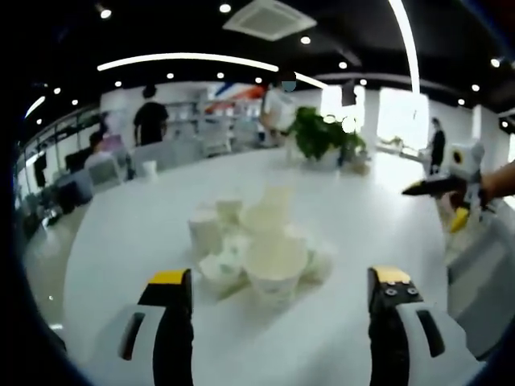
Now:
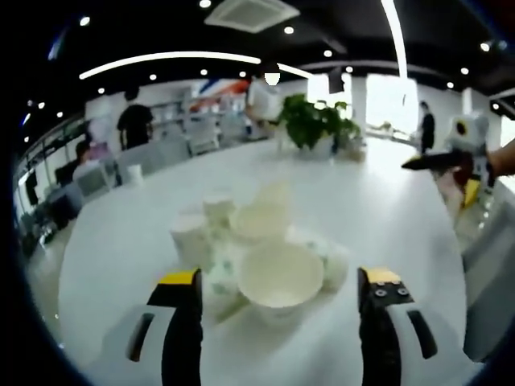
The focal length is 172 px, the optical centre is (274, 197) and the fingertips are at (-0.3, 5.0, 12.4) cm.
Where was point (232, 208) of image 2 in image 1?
[241, 207]
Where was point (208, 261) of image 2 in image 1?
[218, 247]
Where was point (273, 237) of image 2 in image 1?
[275, 231]
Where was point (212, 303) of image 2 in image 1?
[219, 281]
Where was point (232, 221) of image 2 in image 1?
[241, 216]
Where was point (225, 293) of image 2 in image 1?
[231, 273]
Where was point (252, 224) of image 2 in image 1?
[257, 220]
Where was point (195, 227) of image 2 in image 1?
[207, 219]
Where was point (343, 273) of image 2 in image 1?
[327, 267]
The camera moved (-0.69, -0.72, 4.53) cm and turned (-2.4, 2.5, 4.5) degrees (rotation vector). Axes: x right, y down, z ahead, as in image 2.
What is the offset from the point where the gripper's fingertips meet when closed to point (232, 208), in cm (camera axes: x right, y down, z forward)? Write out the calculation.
Same point in image 1: (241, 207)
Lens distortion: small
Without the rotation = (241, 207) rotated by (2.4, -2.5, -4.5) degrees = (234, 203)
Shift in y = 203 - 208 = -5 px, too small to triangulate
Depth by eye ≈ 26.5 cm
Right of the camera ≈ -6.6 cm
Down from the camera ≈ 1.8 cm
From the fingertips = (right, down, depth) - fingertips = (-6.6, 1.8, 26.5) - (-0.3, 5.0, 12.4) = (-6.3, -3.2, 14.1) cm
Between the fingers? no
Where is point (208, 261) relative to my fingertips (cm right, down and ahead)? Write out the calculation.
Same point in image 1: (218, 247)
Lens distortion: too large to triangulate
Depth by eye ≈ 19.8 cm
Right of the camera ≈ -8.5 cm
Down from the camera ≈ 8.2 cm
From the fingertips = (right, down, depth) - fingertips = (-8.5, 8.2, 19.8) - (-0.3, 5.0, 12.4) = (-8.2, 3.2, 7.4) cm
Between the fingers? no
